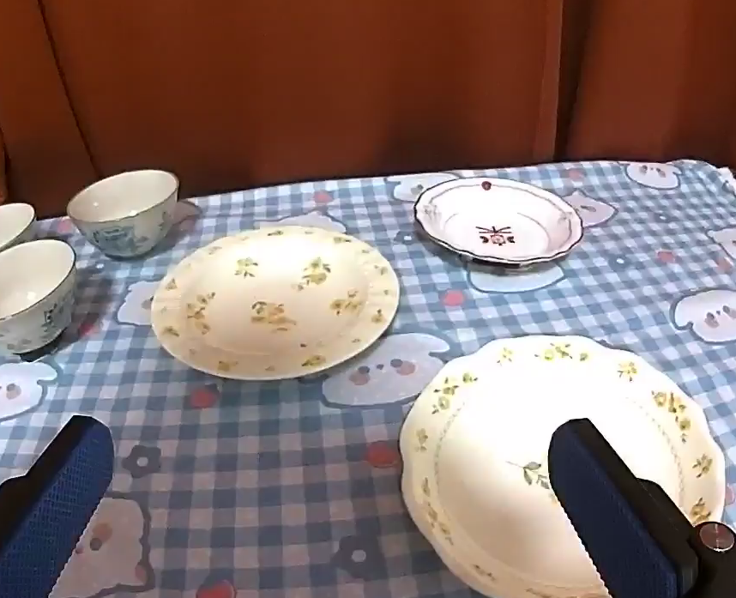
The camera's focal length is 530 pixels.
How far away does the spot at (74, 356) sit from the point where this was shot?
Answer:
Roughly 41.1 centimeters from the viewpoint.
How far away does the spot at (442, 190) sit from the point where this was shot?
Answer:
Roughly 57.7 centimeters from the viewpoint.
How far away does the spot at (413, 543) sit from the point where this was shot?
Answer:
Roughly 28.9 centimeters from the viewpoint.
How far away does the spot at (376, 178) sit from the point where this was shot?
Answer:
Roughly 67.3 centimeters from the viewpoint.
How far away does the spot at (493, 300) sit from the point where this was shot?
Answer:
Roughly 47.0 centimeters from the viewpoint.
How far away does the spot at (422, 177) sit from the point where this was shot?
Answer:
Roughly 65.3 centimeters from the viewpoint.
